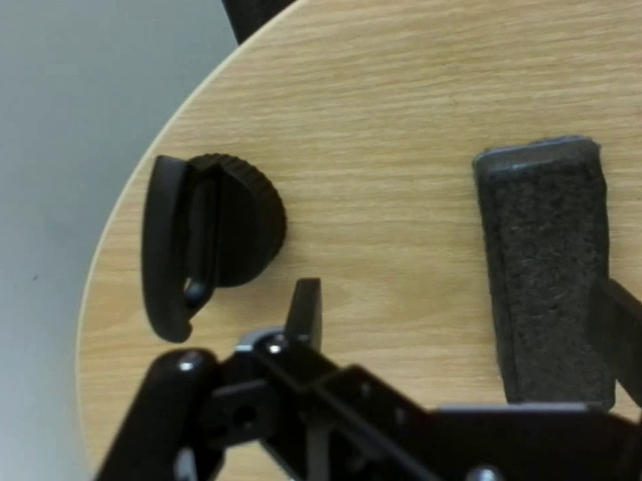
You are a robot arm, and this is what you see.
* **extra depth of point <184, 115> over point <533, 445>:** 16.7 cm
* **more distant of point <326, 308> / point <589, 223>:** point <326, 308>
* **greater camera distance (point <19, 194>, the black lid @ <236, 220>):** point <19, 194>
